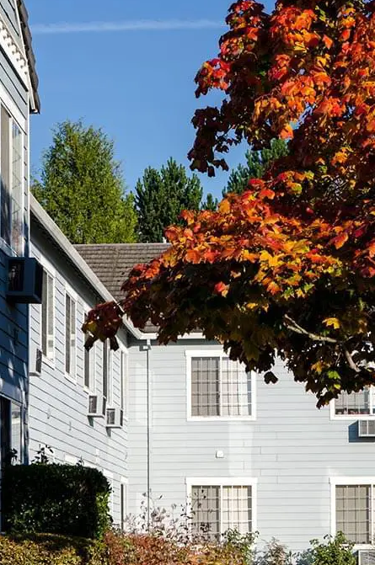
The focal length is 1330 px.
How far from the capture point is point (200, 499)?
104 feet

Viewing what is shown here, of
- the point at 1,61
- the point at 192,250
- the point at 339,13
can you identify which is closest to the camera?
the point at 192,250

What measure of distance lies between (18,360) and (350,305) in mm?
8949

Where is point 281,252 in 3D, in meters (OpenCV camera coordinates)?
(0.68, -0.22, 9.58)

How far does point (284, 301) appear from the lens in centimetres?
986

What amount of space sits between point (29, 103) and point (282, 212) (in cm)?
1016

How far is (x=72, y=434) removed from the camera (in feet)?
79.7

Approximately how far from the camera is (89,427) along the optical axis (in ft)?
86.5

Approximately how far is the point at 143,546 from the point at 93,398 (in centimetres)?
1399

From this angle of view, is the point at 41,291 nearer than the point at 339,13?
No

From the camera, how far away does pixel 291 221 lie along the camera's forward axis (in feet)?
33.2

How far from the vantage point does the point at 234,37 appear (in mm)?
11550

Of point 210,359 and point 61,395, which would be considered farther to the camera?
point 210,359

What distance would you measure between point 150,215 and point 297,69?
46.1 meters

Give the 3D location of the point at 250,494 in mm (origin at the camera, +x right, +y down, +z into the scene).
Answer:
(1506, 5056, 31743)

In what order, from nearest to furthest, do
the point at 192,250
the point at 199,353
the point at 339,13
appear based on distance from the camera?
the point at 192,250
the point at 339,13
the point at 199,353

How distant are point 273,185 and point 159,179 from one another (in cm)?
4679

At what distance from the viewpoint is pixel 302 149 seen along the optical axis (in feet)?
36.1

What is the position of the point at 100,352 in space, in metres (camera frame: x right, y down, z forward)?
(-1.84, 1.48, 28.28)

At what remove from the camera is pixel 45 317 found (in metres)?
22.2

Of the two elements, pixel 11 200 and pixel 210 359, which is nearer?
pixel 11 200

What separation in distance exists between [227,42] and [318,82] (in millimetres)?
1389

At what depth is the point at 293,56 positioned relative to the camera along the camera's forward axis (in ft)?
35.6
